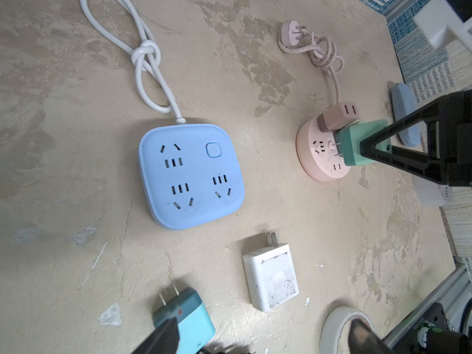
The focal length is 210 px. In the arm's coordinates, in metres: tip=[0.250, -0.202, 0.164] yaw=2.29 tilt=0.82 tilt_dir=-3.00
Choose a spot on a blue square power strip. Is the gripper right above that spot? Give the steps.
Blue square power strip: at (188, 160)
Spot straight below the gripper: (186, 262)
Offset right in the image ~ -0.009 m
Offset up in the image ~ 0.096 m
Image right, in the arm's axes = (cos(yaw), sin(yaw)) = (cos(2.29), sin(2.29)) = (-0.659, 0.752)
Image up, in the arm's axes = (-sin(yaw), cos(yaw)) = (-0.752, -0.659)
Move = offset right * image right + offset up * image up = -0.009 * (-0.659, 0.752) + 0.096 * (-0.752, -0.659) = (-0.066, -0.070) m
Target = tip + move = (0.250, -0.202) + (-0.066, -0.070) = (0.184, -0.272) m
Distance to move = sqrt((-0.066)**2 + (-0.070)**2) = 0.096 m
Lined up (within 0.02 m)? 0.096 >= 0.02, so no
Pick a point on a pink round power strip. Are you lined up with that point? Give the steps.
Pink round power strip: at (321, 160)
Spot straight below the gripper: (186, 262)
Offset right in the image ~ 0.184 m
Offset up in the image ~ 0.126 m
Image right, in the arm's axes = (cos(yaw), sin(yaw)) = (cos(2.29), sin(2.29)) = (-0.659, 0.752)
Image up, in the arm's axes = (-sin(yaw), cos(yaw)) = (-0.752, -0.659)
Move = offset right * image right + offset up * image up = 0.184 * (-0.659, 0.752) + 0.126 * (-0.752, -0.659) = (-0.216, 0.055) m
Target = tip + move = (0.250, -0.202) + (-0.216, 0.055) = (0.034, -0.147) m
Distance to move = sqrt((-0.216)**2 + 0.055**2) = 0.223 m
Lined up (within 0.02 m)? 0.223 >= 0.02, so no
